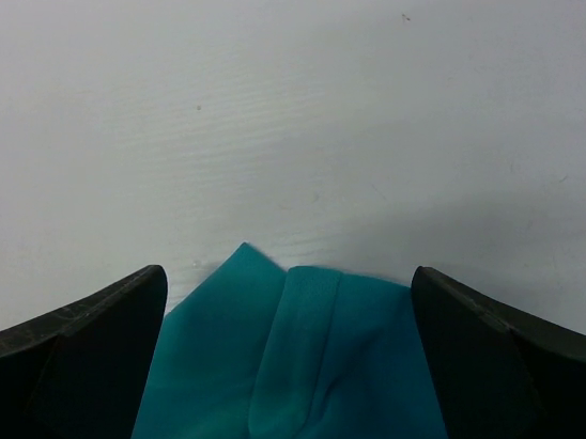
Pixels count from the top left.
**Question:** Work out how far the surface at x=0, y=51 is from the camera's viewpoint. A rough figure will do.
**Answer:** ~8 in.

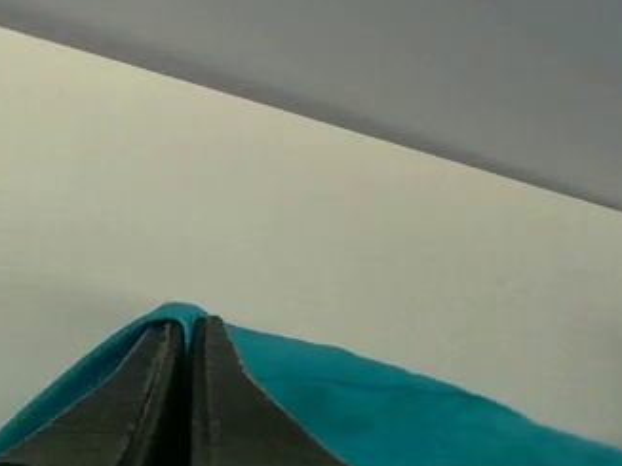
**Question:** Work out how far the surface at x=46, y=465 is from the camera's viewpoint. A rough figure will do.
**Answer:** ~3 in.

